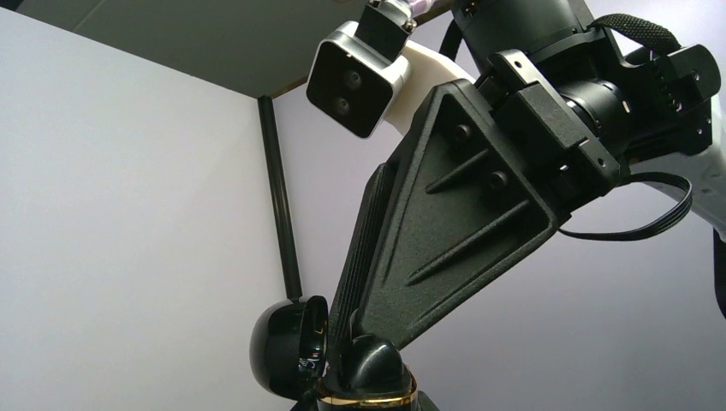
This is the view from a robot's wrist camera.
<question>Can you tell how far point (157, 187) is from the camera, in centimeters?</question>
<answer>Estimated at 69.2 centimeters.</answer>
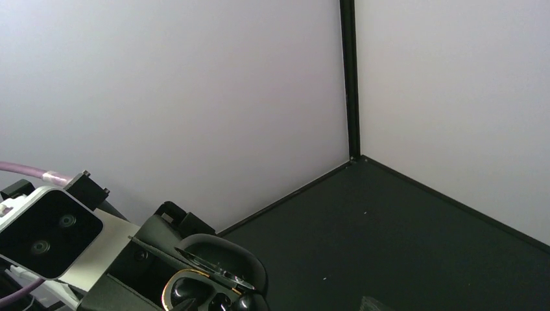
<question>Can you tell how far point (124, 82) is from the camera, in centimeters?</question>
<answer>Estimated at 58.3 centimeters.</answer>
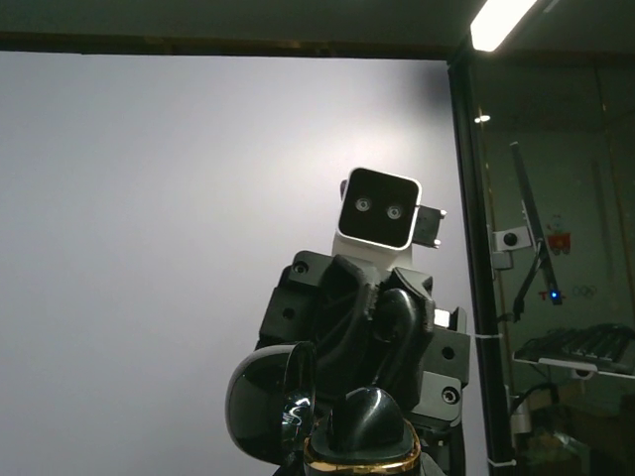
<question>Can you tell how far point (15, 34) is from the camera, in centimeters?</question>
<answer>Estimated at 249.1 centimeters.</answer>
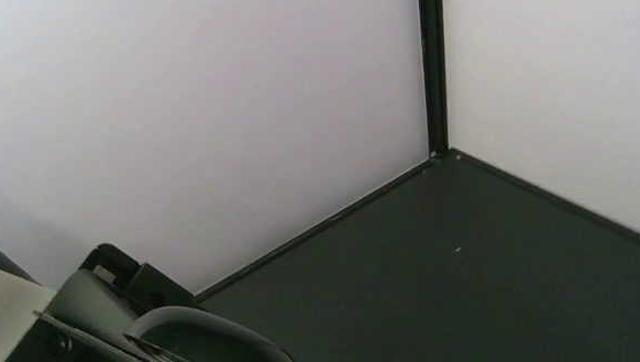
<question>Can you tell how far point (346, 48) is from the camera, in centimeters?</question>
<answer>Estimated at 80.4 centimeters.</answer>
